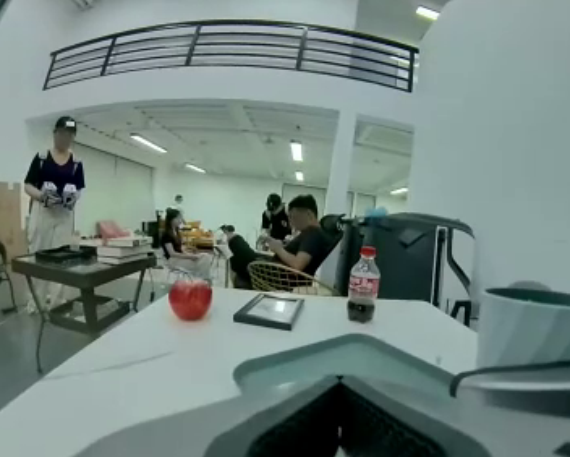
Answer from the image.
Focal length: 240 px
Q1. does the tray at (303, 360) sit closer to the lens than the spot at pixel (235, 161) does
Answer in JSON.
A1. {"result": true}

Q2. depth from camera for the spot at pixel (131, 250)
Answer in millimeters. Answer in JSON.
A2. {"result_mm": 1210}

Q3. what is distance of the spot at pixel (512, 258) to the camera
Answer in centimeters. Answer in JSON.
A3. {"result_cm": 100.8}

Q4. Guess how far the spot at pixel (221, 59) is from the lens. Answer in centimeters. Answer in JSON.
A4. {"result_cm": 299.0}

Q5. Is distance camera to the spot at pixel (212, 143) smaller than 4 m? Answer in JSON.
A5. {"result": false}

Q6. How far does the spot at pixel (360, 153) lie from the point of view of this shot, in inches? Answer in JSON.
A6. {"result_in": 163.4}

